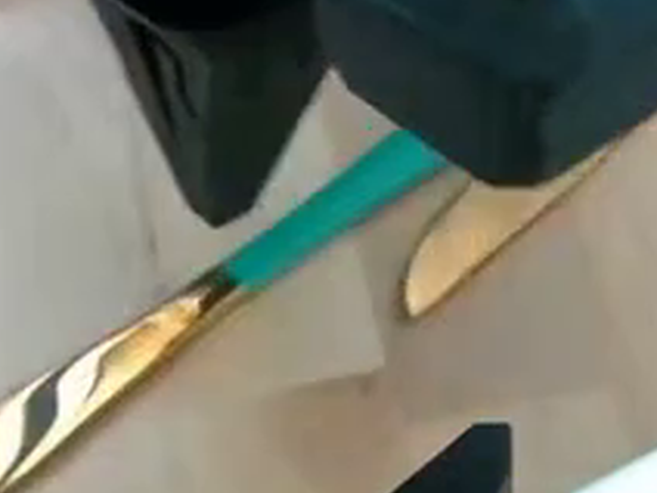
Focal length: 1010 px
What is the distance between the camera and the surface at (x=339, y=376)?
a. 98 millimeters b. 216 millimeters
b. 216 millimeters
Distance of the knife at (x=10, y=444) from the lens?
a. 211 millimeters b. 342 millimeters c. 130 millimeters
a. 211 millimeters
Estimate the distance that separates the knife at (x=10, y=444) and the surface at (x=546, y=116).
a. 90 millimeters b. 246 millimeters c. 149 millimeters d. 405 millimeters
c. 149 millimeters
